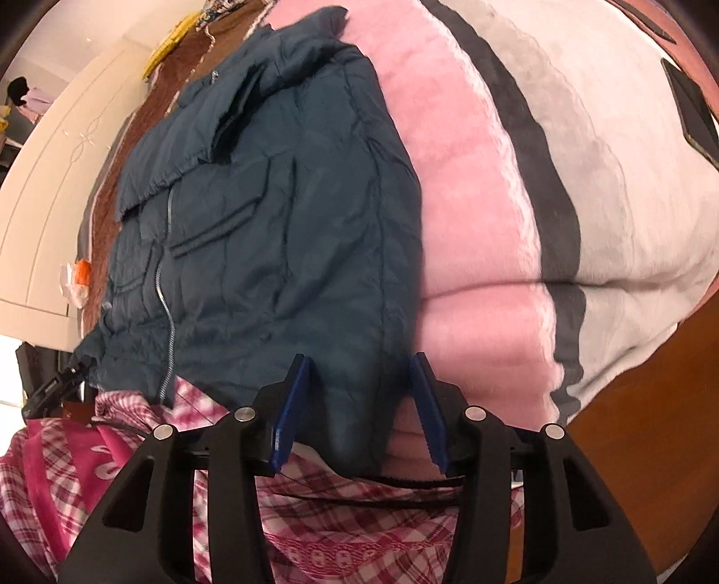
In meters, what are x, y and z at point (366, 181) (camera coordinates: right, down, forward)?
(0.005, -0.070, 0.160)

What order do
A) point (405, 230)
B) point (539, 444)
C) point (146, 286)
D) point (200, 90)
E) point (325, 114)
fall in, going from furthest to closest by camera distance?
point (200, 90) → point (146, 286) → point (325, 114) → point (405, 230) → point (539, 444)

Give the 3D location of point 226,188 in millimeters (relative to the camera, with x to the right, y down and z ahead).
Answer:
(-118, -97, 216)

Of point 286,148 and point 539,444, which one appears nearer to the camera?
point 539,444

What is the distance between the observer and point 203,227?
0.219m

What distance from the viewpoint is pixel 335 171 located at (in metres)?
0.172

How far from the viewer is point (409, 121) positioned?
174 millimetres

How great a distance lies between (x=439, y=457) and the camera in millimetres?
70

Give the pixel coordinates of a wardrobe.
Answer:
(68, 180)

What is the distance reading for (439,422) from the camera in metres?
0.078

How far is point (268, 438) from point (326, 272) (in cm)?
10.4

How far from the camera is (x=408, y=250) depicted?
145 millimetres

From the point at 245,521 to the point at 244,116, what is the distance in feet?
1.051

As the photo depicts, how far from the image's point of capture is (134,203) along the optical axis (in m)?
0.297

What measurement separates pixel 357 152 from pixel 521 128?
0.382 ft

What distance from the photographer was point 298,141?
0.195 metres

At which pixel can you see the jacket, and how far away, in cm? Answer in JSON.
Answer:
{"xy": [270, 225], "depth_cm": 18.9}

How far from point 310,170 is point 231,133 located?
138 mm

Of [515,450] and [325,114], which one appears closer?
[515,450]
